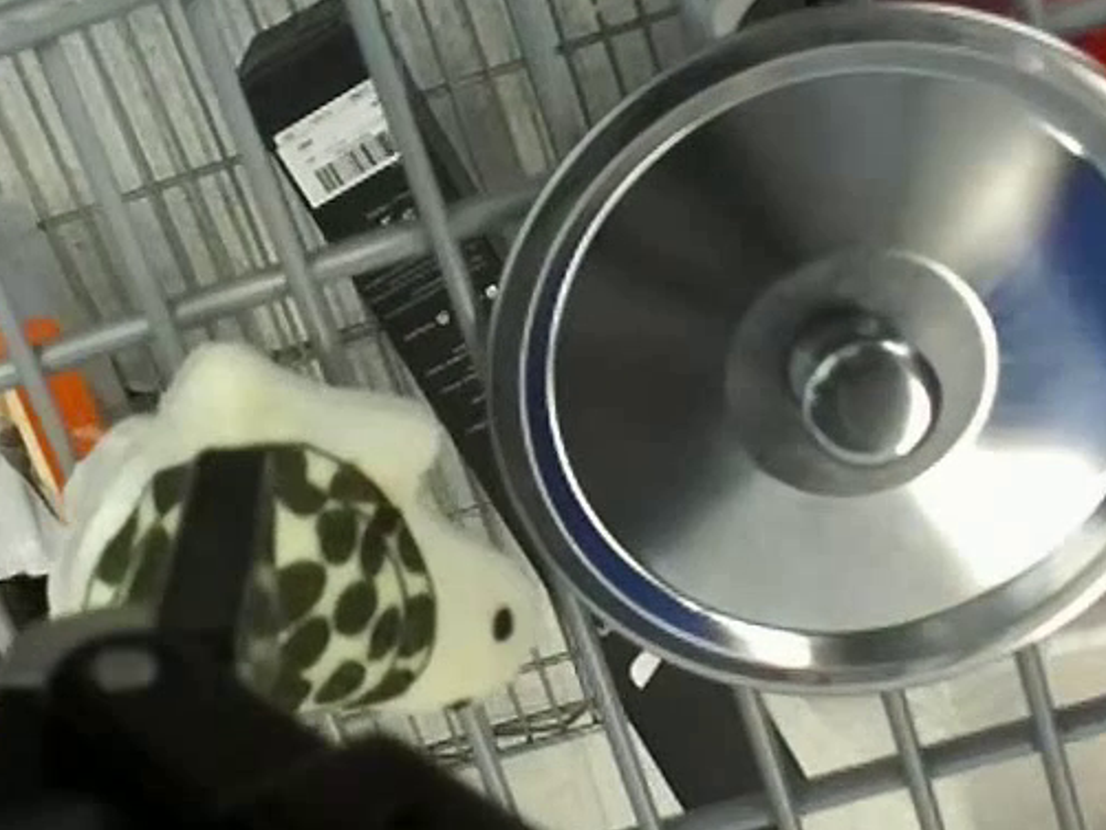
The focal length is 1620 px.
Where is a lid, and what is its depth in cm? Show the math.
Position in the image: (719, 263)
Opposite edges: (858, 7), (858, 692)
Apparent size = 692 - 7 = 685 px
True size ≈ 9.3 cm
Depth = focal length × true size / apparent size = 1620 × 9.3 / 685 = 22.0 cm
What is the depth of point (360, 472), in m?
0.213
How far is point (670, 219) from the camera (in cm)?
20.7
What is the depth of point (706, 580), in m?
0.222
